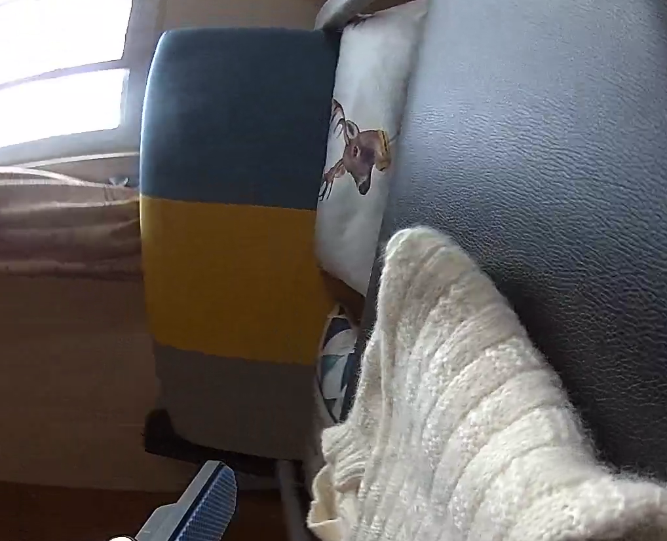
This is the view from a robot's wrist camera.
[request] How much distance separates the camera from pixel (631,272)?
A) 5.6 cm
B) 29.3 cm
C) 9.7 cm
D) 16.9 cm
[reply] C)
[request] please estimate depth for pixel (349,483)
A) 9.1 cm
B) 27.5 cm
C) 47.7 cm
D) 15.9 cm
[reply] B)
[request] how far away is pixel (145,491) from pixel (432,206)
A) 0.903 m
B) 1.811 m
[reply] B)
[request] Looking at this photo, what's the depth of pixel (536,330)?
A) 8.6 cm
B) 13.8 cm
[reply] B)
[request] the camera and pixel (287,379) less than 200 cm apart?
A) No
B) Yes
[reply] B)
